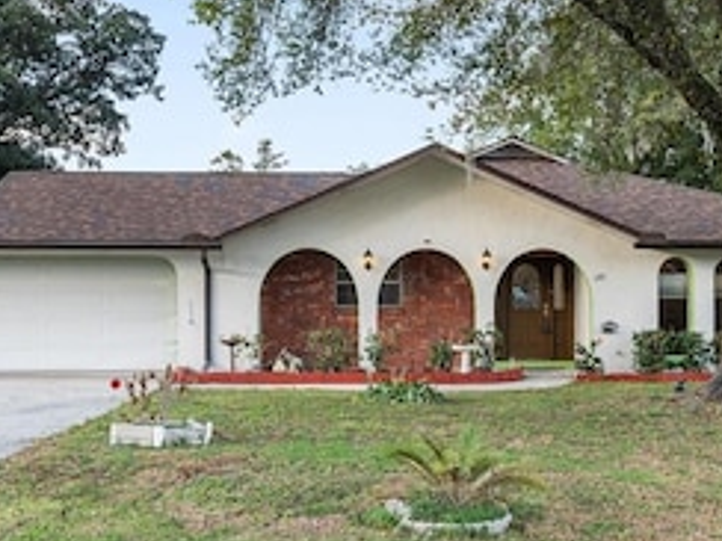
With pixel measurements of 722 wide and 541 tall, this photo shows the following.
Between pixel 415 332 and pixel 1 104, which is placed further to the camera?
pixel 1 104

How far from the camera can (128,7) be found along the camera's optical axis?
30.3 metres

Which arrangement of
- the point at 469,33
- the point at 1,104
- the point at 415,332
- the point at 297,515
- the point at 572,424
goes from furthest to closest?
the point at 1,104
the point at 415,332
the point at 469,33
the point at 572,424
the point at 297,515

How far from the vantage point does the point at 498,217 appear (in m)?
17.3

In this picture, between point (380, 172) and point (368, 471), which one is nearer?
point (368, 471)

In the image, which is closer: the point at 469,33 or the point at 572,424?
the point at 572,424

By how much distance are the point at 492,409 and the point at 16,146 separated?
21927 millimetres

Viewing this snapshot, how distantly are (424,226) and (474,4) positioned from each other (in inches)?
234

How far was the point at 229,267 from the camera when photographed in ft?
57.5

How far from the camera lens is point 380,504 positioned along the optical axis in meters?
6.37

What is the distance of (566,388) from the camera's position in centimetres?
1431

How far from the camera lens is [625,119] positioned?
562 inches

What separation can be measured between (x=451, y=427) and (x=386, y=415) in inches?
46.5

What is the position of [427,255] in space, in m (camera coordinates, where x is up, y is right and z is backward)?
(0.27, 1.28, -18.64)

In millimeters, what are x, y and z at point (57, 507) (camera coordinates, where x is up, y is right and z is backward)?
(-1601, -2044, -6513)

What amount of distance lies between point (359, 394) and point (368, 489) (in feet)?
22.0

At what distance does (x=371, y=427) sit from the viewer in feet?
33.5

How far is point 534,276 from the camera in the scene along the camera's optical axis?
1920 centimetres

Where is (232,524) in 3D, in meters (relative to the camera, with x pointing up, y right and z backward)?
(-1.58, -0.80, -5.98)

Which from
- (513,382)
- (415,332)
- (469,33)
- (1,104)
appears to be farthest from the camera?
(1,104)

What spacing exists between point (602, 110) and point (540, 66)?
4.27 feet

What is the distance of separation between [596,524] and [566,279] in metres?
13.6

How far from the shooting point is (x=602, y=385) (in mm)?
14789
